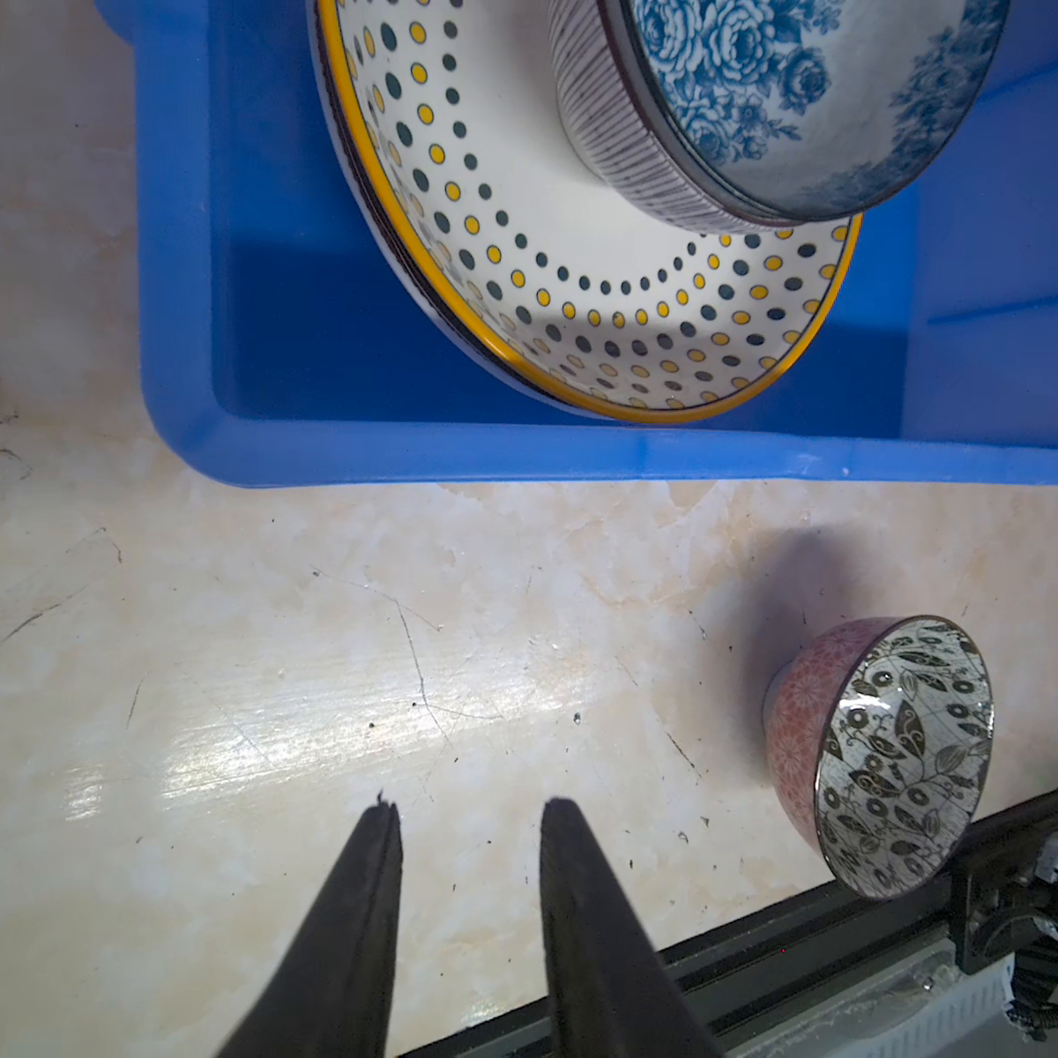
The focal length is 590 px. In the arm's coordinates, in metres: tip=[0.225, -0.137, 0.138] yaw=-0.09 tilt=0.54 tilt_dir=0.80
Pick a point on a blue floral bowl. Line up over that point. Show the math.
Blue floral bowl: at (758, 112)
Spot straight below the gripper: (327, 637)
Offset right in the image ≈ 0.122 m
Offset up in the image ≈ 0.159 m
Image right, in the arm's axes = (cos(yaw), sin(yaw)) = (cos(-0.09), sin(-0.09)) = (0.996, -0.090)
Image up, in the arm's axes = (-sin(yaw), cos(yaw)) = (0.090, 0.996)
Move = offset right × image right + offset up × image up = 0.122 × (0.996, -0.090) + 0.159 × (0.090, 0.996) = (0.136, 0.147) m
New position = tip + move = (0.225, -0.137) + (0.136, 0.147) = (0.361, 0.010) m
Distance to move = √(0.136² + 0.147²) = 0.200 m
Lined up already (within 0.02 m)? 0.200 ≥ 0.02, so no
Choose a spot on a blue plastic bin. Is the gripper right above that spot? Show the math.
Blue plastic bin: at (987, 365)
Spot straight below the gripper: (327, 637)
Offset right in the image ≈ 0.305 m
Offset up in the image ≈ 0.102 m
Image right, in the arm's axes = (cos(yaw), sin(yaw)) = (cos(-0.09), sin(-0.09)) = (0.996, -0.090)
Image up, in the arm's axes = (-sin(yaw), cos(yaw)) = (0.090, 0.996)
Move = offset right × image right + offset up × image up = 0.305 × (0.996, -0.090) + 0.102 × (0.090, 0.996) = (0.313, 0.074) m
New position = tip + move = (0.225, -0.137) + (0.313, 0.074) = (0.538, -0.063) m
Distance to move = √(0.313² + 0.074²) = 0.322 m
Lined up (within 0.02 m)? 0.322 ≥ 0.02, so no
